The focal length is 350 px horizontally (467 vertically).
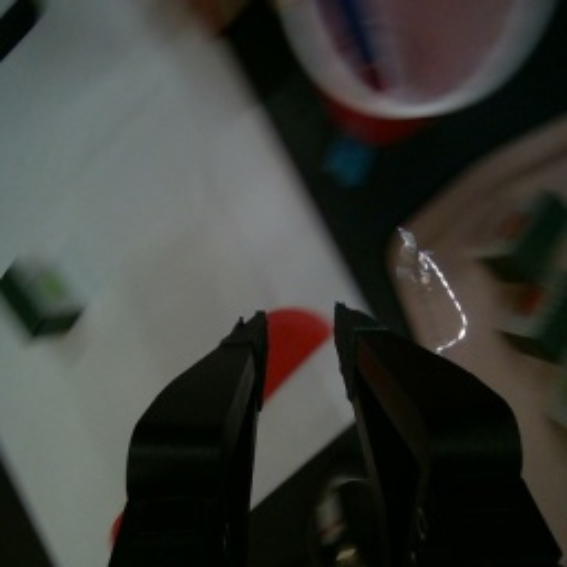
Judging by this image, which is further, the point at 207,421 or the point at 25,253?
the point at 25,253

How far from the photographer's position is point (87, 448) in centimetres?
25.9

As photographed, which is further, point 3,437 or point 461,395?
point 3,437

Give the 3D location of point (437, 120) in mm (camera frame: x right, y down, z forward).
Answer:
(102, -83, 232)

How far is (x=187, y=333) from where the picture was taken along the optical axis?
24.9 cm

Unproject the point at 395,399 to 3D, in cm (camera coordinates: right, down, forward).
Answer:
(2.7, 2.2, 8.7)

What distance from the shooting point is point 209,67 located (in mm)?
241

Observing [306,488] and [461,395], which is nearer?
[461,395]

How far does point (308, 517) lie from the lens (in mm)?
246

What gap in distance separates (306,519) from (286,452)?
0.129 ft

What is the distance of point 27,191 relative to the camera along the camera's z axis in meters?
0.257

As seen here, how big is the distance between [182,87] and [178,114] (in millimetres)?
14

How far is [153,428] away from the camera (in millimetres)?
73

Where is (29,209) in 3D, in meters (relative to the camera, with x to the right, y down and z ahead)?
(-0.192, -0.042, 0.257)

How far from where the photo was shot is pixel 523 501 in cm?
6.8

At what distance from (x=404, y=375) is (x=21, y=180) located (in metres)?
0.294

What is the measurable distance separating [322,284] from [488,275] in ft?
0.365

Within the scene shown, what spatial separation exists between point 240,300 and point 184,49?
0.138 m

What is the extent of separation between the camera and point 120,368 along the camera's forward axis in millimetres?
254

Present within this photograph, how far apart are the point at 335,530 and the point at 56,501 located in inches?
8.39

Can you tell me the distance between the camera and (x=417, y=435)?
76mm
